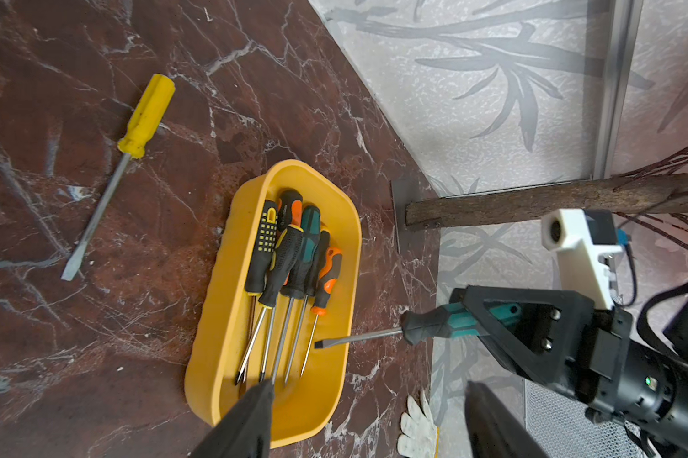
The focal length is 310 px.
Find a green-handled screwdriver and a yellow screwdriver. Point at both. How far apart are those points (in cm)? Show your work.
Green-handled screwdriver: at (449, 321), depth ≈ 24.7 cm
Yellow screwdriver: at (153, 102), depth ≈ 24.4 cm
Difference across the image ≈ 28.7 cm
Depth difference = 24.7 − 24.4 = 0.3 cm
Straight-line distance = √(difference across the image² + depth difference²) = √(28.7² + 0.3²) = 28.7 cm
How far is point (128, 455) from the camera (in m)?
0.230
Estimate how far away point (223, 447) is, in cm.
6.9
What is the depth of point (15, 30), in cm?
19.5
